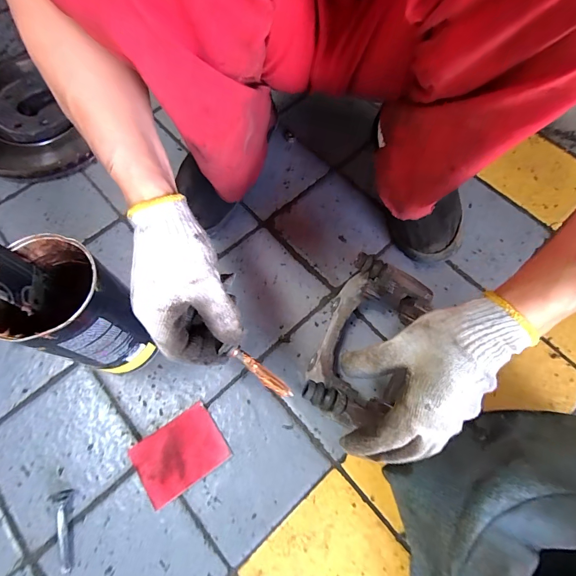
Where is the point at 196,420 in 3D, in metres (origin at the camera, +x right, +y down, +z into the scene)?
(-0.110, 0.158, 0.420)

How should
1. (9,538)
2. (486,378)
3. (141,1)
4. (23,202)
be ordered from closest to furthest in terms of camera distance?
(141,1)
(486,378)
(9,538)
(23,202)

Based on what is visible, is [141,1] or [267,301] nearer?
[141,1]

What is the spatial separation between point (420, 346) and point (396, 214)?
0.708ft

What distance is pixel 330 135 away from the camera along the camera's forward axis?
2.155 ft

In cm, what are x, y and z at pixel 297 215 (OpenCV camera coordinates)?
(1.5, -11.1, 53.9)

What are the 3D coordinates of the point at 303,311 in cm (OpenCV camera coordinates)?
(2.2, 3.2, 48.3)

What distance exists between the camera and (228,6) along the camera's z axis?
0.747 feet

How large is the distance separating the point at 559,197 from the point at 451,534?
0.51 m

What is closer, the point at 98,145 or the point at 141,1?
the point at 141,1

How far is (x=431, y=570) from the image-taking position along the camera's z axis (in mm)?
333

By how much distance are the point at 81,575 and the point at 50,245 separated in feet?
1.14

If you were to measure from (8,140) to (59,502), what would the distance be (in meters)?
0.55

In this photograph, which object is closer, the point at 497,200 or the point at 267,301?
the point at 267,301

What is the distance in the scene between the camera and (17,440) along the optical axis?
0.42 m

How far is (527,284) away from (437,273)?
0.22 m

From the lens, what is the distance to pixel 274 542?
0.38 m

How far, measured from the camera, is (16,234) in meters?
0.53

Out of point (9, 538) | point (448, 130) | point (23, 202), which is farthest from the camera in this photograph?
point (23, 202)

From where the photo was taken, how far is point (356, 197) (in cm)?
55.8

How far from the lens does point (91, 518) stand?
1.275ft

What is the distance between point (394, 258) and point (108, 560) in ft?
1.65

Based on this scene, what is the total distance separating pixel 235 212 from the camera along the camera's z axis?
1.762 ft
